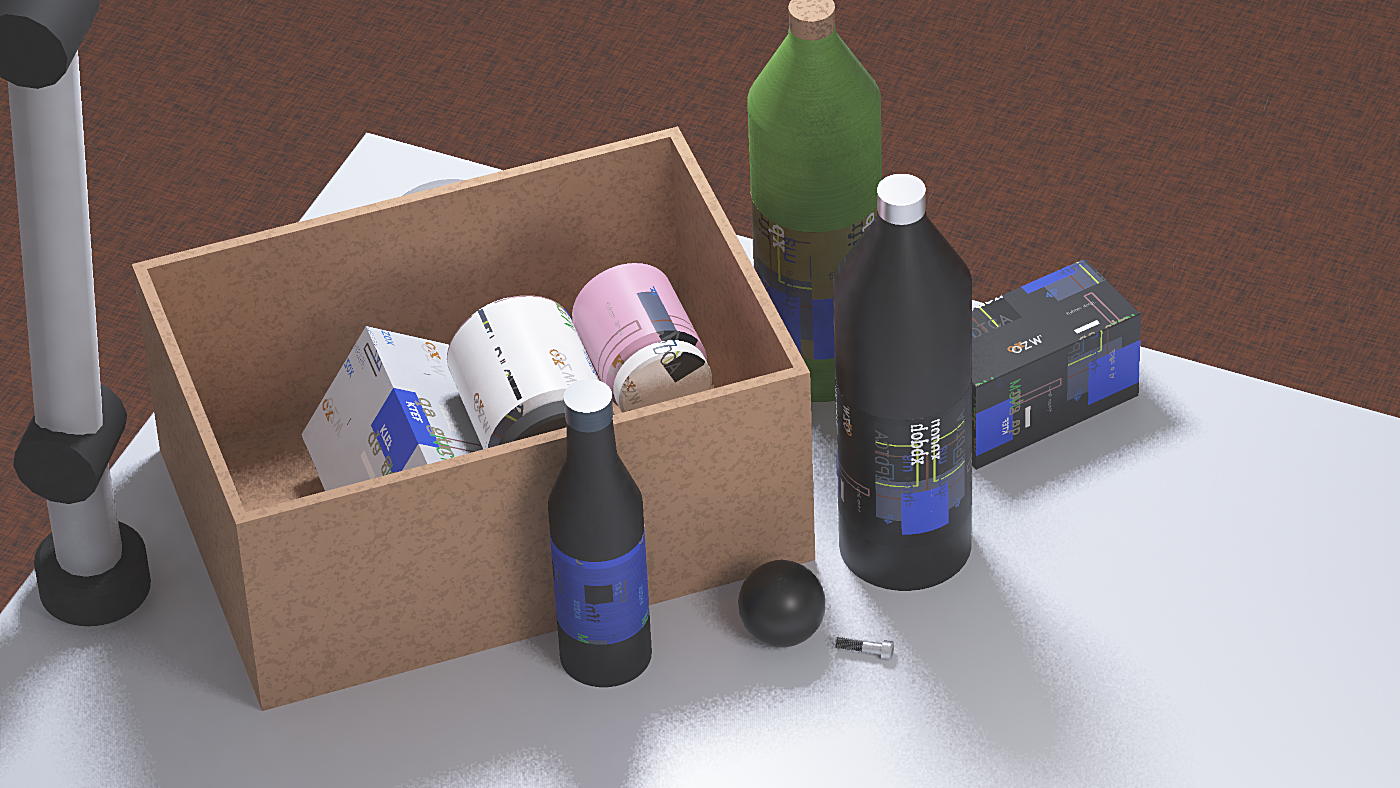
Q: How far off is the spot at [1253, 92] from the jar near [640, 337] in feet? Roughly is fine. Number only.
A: 5
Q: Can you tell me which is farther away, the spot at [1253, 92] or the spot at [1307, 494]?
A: spot at [1253, 92]
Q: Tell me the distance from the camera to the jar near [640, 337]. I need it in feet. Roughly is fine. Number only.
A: 11
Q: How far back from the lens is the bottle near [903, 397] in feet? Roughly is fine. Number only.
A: 11
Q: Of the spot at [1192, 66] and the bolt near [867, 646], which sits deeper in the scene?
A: spot at [1192, 66]
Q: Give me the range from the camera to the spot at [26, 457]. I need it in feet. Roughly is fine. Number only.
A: 11
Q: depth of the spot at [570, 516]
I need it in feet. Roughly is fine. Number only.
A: 10
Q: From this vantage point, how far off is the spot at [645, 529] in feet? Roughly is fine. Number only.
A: 11
